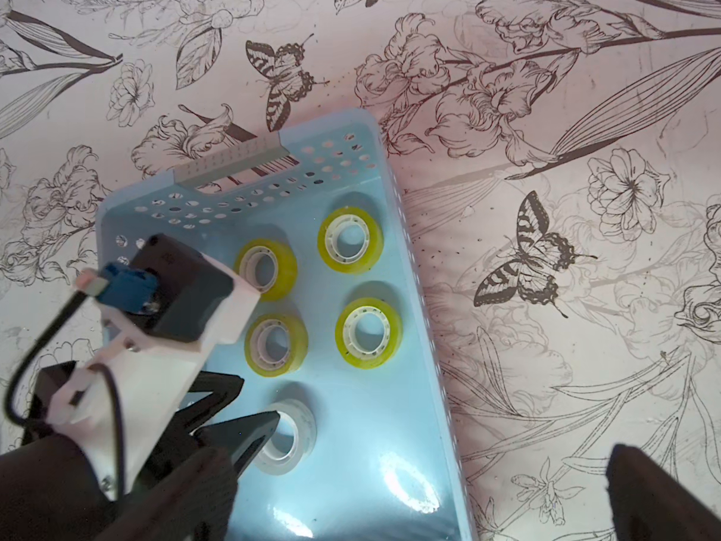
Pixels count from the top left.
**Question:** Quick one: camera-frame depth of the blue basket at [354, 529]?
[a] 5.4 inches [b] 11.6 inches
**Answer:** b

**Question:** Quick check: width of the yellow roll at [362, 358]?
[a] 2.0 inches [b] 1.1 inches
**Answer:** a

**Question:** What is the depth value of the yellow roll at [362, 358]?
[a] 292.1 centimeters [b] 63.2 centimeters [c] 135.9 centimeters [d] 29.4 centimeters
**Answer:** d

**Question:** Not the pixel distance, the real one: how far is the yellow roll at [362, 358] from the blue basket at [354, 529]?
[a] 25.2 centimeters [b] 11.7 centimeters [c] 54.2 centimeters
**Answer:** b

